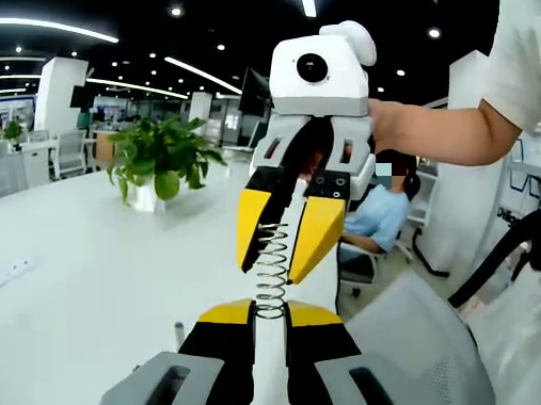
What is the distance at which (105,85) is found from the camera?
436.5 centimetres

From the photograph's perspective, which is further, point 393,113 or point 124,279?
point 124,279

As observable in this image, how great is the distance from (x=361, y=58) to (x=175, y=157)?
0.541 m

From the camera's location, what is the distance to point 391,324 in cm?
23.8

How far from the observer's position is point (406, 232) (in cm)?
284.3

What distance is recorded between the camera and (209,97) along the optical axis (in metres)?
5.321

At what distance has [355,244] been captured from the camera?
3.357 ft

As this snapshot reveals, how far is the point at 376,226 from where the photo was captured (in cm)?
105.6

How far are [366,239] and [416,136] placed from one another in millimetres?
877

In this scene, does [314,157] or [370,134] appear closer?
[370,134]

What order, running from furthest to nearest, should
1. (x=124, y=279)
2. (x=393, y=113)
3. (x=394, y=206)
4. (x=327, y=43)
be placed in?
(x=394, y=206)
(x=124, y=279)
(x=393, y=113)
(x=327, y=43)

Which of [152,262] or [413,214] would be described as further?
[413,214]

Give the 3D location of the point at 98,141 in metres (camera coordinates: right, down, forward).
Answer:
(-3.513, -1.275, 3.531)

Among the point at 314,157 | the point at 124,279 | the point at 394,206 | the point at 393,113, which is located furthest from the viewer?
the point at 394,206

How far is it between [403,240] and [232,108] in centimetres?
493.3

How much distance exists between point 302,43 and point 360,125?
72 millimetres

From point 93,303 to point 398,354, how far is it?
45.0 centimetres

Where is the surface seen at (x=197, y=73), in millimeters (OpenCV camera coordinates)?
(-1828, -3319, 4880)

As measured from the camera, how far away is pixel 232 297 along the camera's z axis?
0.370 m

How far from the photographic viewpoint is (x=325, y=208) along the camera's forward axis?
0.377 feet

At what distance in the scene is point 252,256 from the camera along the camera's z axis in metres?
0.119

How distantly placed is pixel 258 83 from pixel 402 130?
1750 mm

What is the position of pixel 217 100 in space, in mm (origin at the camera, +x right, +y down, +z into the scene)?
(-1391, -2693, 5424)
